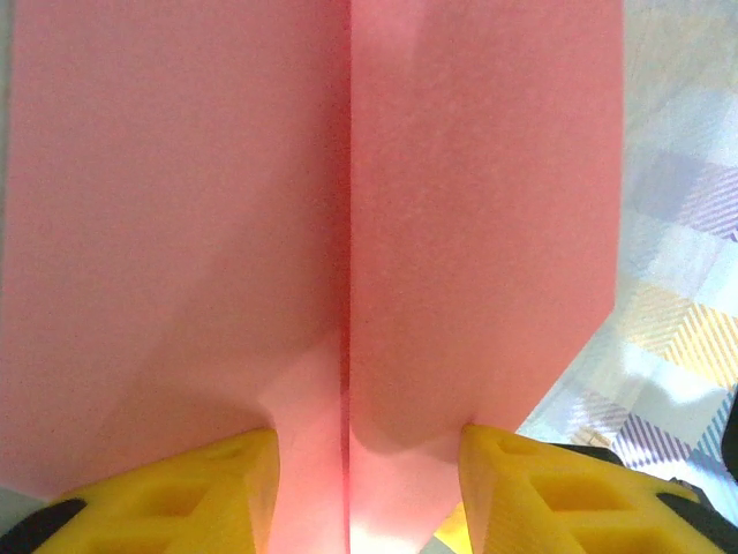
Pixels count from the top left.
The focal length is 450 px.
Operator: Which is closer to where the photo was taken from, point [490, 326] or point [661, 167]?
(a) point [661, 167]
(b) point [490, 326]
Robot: (b)
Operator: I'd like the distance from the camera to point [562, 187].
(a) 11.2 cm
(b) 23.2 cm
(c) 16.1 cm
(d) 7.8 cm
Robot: (d)
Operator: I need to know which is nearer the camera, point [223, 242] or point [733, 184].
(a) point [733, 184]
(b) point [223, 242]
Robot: (b)
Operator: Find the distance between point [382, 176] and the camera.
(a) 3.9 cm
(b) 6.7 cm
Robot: (b)
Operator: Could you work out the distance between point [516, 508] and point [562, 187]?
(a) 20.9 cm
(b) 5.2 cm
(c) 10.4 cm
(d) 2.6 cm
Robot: (b)
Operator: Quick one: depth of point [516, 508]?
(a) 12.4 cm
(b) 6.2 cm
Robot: (b)
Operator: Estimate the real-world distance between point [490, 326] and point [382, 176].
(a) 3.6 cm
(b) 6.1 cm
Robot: (a)
